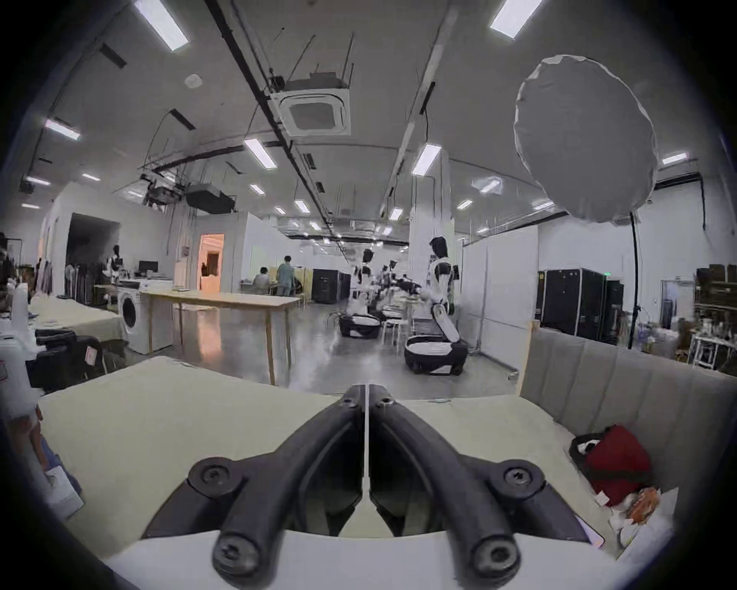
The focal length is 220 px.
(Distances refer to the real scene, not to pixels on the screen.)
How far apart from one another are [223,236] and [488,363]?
7849 millimetres

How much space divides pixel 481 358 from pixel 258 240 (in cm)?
731.9

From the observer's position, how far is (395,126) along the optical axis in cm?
451.5

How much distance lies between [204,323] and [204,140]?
525.0 cm

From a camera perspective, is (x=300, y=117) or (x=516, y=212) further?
(x=516, y=212)

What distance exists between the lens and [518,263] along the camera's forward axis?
7.438 feet

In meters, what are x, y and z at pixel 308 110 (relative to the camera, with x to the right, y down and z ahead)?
(-0.820, -2.491, 2.180)

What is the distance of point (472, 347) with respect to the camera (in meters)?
3.176

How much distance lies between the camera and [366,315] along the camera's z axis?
12.853ft

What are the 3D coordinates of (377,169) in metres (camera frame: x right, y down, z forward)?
(0.317, -4.313, 6.699)

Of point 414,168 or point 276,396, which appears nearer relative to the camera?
point 276,396

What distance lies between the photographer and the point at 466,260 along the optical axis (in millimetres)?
3624

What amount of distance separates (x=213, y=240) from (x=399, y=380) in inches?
292.66

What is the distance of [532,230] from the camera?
2008 mm

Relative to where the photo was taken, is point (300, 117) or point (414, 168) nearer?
point (300, 117)

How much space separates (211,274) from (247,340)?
16.182 feet

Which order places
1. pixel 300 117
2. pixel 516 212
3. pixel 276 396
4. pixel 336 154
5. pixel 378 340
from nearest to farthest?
pixel 276 396, pixel 300 117, pixel 378 340, pixel 336 154, pixel 516 212

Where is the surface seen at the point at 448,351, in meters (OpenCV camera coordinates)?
(0.859, 0.600, 2.184)

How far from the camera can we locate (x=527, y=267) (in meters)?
2.109

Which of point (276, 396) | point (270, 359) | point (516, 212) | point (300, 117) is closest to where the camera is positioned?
point (276, 396)

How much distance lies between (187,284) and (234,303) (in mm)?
6898

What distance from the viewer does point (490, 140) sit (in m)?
4.276

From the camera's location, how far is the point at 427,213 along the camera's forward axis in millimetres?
5650
